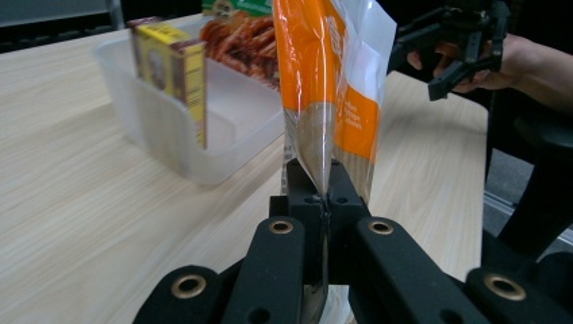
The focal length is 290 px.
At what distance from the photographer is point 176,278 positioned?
0.187 ft

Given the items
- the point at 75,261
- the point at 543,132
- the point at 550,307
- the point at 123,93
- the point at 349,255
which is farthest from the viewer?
the point at 543,132

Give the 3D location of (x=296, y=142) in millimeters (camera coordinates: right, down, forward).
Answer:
(4, -6, 100)

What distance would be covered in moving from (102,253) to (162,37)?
6.36 inches

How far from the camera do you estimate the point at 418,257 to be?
0.201ft

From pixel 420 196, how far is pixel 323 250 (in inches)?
10.89

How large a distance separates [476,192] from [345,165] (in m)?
0.275

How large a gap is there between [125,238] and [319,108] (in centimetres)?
19.7

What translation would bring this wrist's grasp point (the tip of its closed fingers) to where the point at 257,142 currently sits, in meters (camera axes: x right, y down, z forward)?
(-0.038, -0.025, 0.178)

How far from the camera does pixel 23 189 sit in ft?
0.772

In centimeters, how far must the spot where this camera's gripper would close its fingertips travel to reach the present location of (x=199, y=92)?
15.4

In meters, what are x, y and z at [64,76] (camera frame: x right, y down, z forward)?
(-0.275, -0.106, 0.361)

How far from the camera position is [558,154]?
1.059 feet

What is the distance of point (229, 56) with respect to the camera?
35.1cm

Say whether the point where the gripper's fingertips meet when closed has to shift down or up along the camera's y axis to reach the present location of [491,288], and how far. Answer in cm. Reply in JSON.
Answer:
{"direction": "down", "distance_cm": 1.7}

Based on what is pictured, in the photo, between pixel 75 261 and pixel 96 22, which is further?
pixel 96 22

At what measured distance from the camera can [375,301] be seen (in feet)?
0.222

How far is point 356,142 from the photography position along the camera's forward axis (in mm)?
157

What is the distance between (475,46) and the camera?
0.291 meters

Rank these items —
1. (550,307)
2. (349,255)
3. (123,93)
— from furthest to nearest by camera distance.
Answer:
(123,93), (349,255), (550,307)

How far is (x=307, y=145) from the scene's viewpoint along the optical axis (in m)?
0.097

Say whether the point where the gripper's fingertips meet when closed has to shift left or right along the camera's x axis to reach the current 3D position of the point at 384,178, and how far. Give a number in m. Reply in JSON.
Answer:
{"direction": "right", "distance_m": 0.102}

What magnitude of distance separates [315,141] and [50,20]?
251.2cm

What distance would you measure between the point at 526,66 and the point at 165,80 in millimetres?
392

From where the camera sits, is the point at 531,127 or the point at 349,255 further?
the point at 531,127

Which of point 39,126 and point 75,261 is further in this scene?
point 39,126

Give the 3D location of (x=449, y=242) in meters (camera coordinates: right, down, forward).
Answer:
(0.158, 0.078, 0.280)
